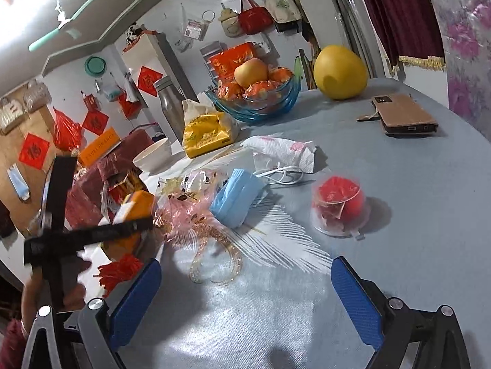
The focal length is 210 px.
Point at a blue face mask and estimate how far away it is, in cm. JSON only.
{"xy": [237, 195], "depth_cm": 22.8}
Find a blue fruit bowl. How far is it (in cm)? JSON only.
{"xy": [260, 100], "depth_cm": 43.6}
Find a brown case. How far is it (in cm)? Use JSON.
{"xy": [404, 114], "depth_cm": 23.5}
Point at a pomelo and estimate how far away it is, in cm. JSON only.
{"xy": [340, 71], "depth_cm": 36.3}
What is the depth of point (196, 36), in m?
1.94
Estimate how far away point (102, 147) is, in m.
1.48
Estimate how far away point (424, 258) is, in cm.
11.1
